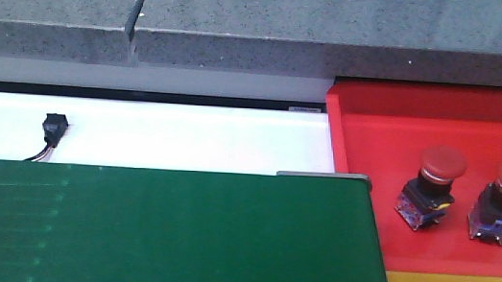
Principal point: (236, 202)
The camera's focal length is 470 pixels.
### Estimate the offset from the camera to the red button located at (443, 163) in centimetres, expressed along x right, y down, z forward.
(17.3, -3.3, 39.8)

